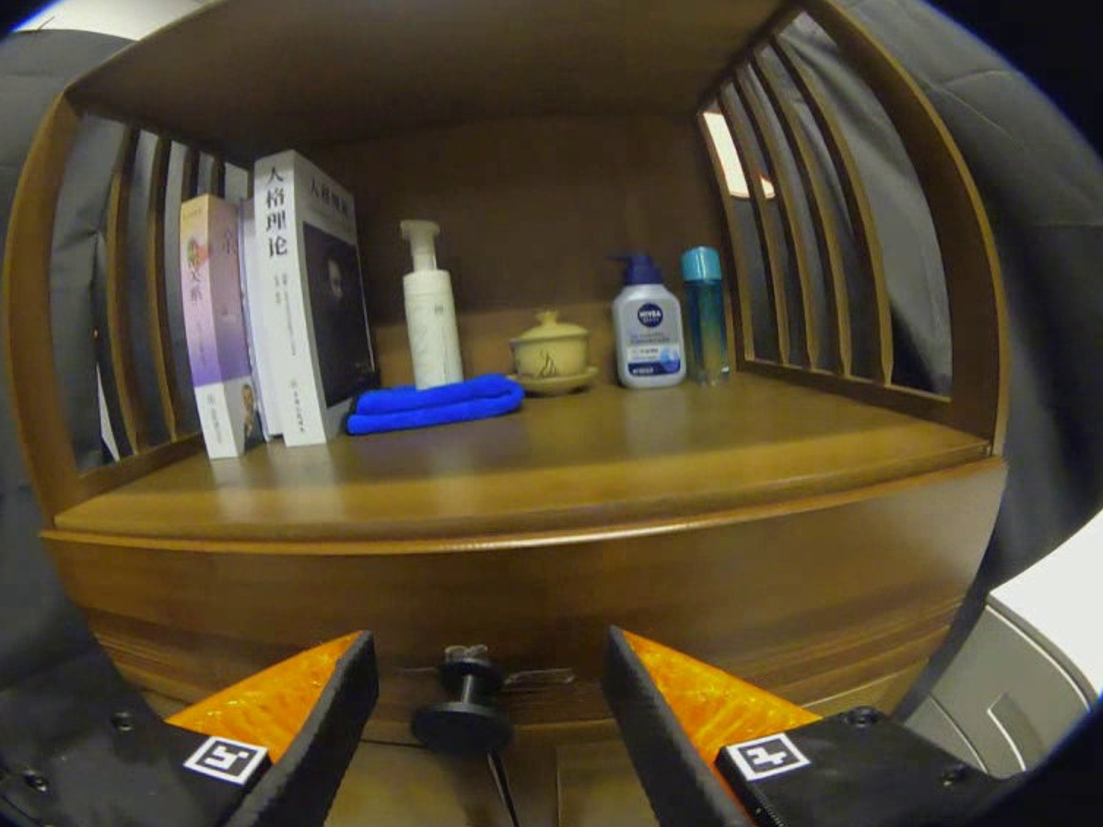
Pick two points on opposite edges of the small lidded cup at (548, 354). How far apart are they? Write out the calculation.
Physical size ≈ 6.7 cm
Endpoints: (513, 356), (589, 352)
Size in the image = √((589 - 513)² + (356 - 352)²) = 76 px
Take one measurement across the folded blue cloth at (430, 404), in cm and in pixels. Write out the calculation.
Physical size ≈ 13.6 cm
Endpoints: (348, 416), (523, 391)
Size in the image = √((523 - 348)² + (416 - 391)²) = 177 px
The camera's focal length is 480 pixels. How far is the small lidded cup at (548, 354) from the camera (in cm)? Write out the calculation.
Depth = focal length × physical size / size in the image = 480 × 6.7 / 76 = 42.3 cm
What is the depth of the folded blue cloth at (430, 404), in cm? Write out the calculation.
Depth = focal length × physical size / size in the image = 480 × 13.6 / 177 = 36.9 cm
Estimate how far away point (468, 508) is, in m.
0.179
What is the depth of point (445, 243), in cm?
46.8
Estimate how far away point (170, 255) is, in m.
0.325
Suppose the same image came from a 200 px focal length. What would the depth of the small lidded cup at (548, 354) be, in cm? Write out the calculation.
Depth = focal length × physical size / size in the image = 200 × 6.7 / 76 = 17.6 cm
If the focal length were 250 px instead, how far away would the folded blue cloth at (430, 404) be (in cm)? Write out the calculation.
Depth = focal length × physical size / size in the image = 250 × 13.6 / 177 = 19.2 cm
